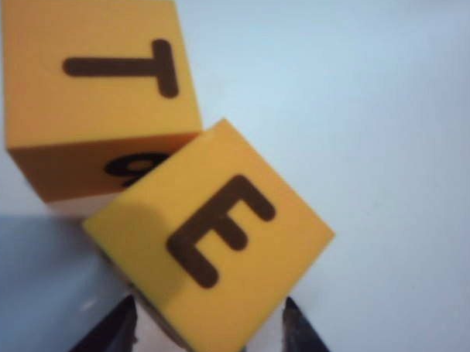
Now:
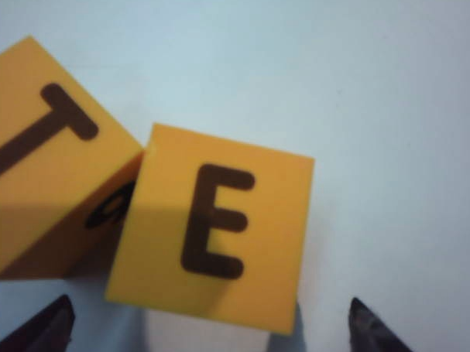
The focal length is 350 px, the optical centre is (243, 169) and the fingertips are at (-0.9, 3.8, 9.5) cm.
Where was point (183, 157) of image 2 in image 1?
[228, 158]
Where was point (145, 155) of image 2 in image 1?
[200, 136]
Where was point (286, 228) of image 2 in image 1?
[277, 275]
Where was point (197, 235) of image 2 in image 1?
[196, 228]
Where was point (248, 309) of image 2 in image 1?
[197, 324]
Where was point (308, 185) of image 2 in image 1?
[318, 251]
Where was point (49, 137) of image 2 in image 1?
[135, 75]
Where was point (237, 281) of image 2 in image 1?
[204, 290]
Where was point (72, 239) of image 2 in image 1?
[86, 170]
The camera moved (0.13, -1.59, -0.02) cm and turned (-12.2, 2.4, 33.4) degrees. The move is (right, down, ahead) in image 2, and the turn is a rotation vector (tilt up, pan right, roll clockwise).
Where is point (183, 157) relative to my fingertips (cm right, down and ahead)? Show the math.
In image 1: (228, 158)
Lens distortion: small
With the camera's turn undone = (228, 158) rotated by (12.2, -2.4, -33.4) degrees = (188, 101)
Shift in y = 101 − 157 = -56 px
Pixels from centre = 101 − 169 = -68 px
Depth = (focal length × move down − pixels from centre × move ahead) / shift = (350 × (-1.59) − (-68) × (-0.02)) / (-56) = (-556.5 − 1.36) / (-56) = -557.86 / (-56) = 10.0 cm
Right of the camera = (x − centre x) × depth / focal length = (183 − 243) × 10.0 / 350 = -1.7 cm
Down from the camera = (y − centre y) × depth / focal length = (157 − 169) × 10.0 / 350 = -0.3 cm
From the fingertips = (right, down, depth) − fingertips = (-1.7, -0.3, 10.0) − (-0.9, 3.8, 9.5) = (-0.8, -4.1, 0.5) cm
If I closed now, would that point be between the fingertips? no
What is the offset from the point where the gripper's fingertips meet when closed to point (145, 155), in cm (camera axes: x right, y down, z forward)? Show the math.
In image 1: (200, 136)
Lens distortion: small
With the camera's turn undone = (200, 136) rotated by (12.2, -2.4, -33.4) degrees = (151, 97)
Shift in y = 97 − 155 = -58 px
Pixels from centre = 97 − 169 = -72 px
Depth = (focal length × move down − pixels from centre × move ahead) / shift = (350 × (-1.59) − (-72) × (-0.02)) / (-58) = (-556.5 − 1.44) / (-58) = -557.94 / (-58) = 9.6 cm
Right of the camera = (x − centre x) × depth / focal length = (145 − 243) × 9.6 / 350 = -2.7 cm
Down from the camera = (y − centre y) × depth / focal length = (155 − 169) × 9.6 / 350 = -0.4 cm
From the fingertips = (right, down, depth) − fingertips = (-2.7, -0.4, 9.6) − (-0.9, 3.8, 9.5) = (-1.8, -4.2, 0.1) cm
If I closed now, would that point be between the fingertips? no
